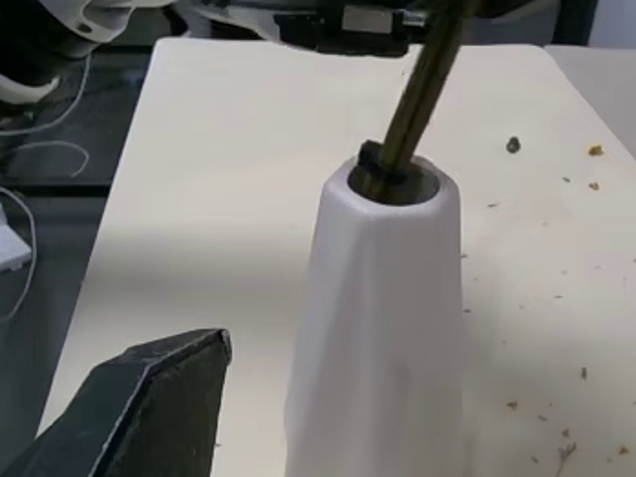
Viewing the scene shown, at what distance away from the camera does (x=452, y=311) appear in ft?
0.808

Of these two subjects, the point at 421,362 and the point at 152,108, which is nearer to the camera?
the point at 421,362

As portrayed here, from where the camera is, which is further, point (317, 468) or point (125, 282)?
point (125, 282)

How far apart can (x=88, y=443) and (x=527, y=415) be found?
0.310m

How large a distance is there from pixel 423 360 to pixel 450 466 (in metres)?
0.059

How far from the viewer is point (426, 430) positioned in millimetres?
255

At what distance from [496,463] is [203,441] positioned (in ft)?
0.851

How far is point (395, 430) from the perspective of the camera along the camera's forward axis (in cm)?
24.9

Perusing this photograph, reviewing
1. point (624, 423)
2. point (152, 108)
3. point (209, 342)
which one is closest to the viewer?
point (209, 342)

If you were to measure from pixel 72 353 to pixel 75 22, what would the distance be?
0.550 ft

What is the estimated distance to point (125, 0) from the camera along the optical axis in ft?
1.006

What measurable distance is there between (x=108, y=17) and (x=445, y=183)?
0.562 feet

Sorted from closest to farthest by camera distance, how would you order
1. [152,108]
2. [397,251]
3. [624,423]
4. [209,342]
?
[209,342], [397,251], [624,423], [152,108]

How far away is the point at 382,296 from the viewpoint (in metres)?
0.227

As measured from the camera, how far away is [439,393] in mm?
253

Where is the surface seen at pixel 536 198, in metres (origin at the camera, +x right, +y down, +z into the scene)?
(0.161, -0.029, 0.519)

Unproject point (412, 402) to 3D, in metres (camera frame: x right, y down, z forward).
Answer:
(0.033, 0.058, 0.248)

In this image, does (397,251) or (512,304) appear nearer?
(397,251)

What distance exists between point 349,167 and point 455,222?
0.129 feet

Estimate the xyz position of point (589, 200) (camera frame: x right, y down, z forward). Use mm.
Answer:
(202, -29, 520)

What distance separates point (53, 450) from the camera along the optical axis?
0.067 metres

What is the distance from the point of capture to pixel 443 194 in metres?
0.228

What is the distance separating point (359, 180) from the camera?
0.754ft
